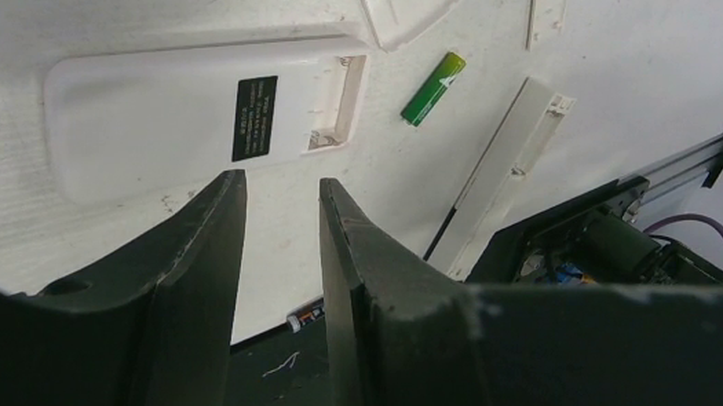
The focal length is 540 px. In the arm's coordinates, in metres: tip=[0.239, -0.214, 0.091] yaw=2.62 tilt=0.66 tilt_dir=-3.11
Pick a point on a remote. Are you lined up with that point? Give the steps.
Remote: at (152, 120)
Going straight down, the gripper lands at: (192, 95)
Gap right in the image ≈ -0.015 m
Gap up in the image ≈ -0.005 m
Image right, in the arm's axes = (cos(yaw), sin(yaw)) = (cos(2.62), sin(2.62)) = (-0.867, 0.498)
Image up, in the arm's axes = (-sin(yaw), cos(yaw)) = (-0.498, -0.867)
Move = gap right × image right + gap up × image up = -0.015 × (-0.867, 0.498) + (-0.005) × (-0.498, -0.867) = (0.015, -0.003) m
Goal = tip + move = (0.239, -0.214) + (0.015, -0.003) = (0.254, -0.217) m
Distance to move = √(0.015² + (-0.003)²) = 0.015 m
Lined up (within 0.02 m)? 0.015 < 0.02, so yes
